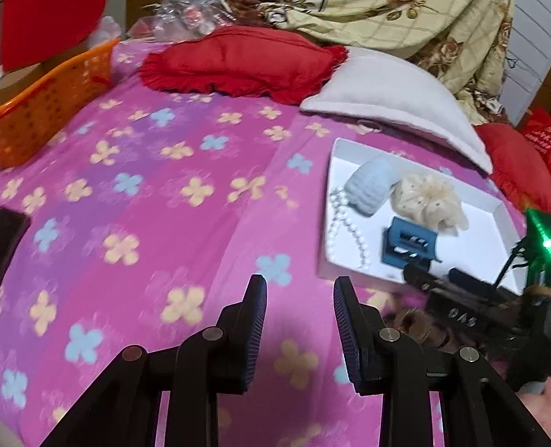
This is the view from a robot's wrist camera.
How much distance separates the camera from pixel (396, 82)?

Approx. 43.7 centimetres

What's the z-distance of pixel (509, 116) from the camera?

Approx. 92.3 centimetres

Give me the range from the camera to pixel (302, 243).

Approx. 28.0 centimetres

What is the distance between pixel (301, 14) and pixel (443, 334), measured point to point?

Approx. 93.4 centimetres

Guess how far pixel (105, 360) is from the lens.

Approx. 17.0 centimetres

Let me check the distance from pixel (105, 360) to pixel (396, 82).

Approx. 60.3 centimetres

